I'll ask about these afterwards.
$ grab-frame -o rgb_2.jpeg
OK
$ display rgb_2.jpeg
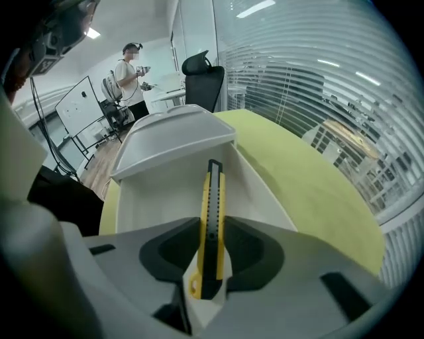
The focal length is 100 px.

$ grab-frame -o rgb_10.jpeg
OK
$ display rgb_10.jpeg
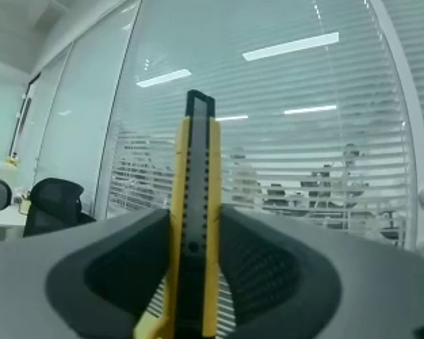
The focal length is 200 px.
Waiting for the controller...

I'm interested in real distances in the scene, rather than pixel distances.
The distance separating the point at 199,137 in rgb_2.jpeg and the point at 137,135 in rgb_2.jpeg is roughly 14.2 centimeters.
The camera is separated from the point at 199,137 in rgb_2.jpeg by 14.0 centimeters.
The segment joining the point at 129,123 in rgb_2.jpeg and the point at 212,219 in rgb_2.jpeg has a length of 405.7 centimeters.
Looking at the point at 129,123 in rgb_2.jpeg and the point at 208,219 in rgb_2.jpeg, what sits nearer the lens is the point at 208,219 in rgb_2.jpeg.
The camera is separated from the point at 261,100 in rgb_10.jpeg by 52.2 centimeters.
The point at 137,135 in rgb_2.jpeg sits 17.3 centimeters from the camera.
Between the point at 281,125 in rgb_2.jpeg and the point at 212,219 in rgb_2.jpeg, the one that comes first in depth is the point at 212,219 in rgb_2.jpeg.
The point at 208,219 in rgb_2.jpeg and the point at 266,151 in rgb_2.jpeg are 21.9 centimeters apart.
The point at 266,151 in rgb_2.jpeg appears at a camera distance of 23.8 centimeters.
